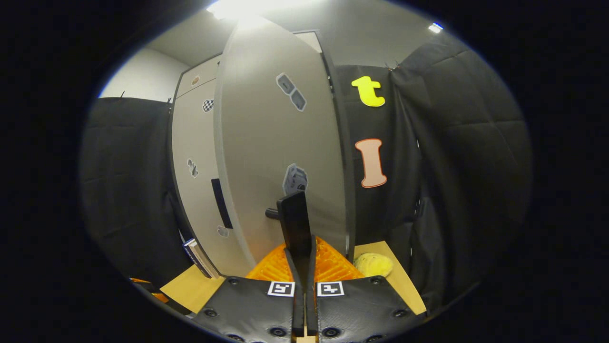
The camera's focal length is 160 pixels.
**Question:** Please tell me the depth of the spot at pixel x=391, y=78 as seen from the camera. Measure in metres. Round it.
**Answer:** 0.76

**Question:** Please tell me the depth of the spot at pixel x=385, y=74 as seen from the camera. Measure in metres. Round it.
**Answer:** 0.76

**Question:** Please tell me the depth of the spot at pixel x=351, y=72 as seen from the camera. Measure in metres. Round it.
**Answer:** 0.77

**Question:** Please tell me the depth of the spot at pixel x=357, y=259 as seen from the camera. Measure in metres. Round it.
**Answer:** 0.58

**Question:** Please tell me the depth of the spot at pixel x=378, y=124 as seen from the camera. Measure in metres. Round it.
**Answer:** 0.80

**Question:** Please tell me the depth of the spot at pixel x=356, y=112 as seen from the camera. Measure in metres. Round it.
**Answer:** 0.79

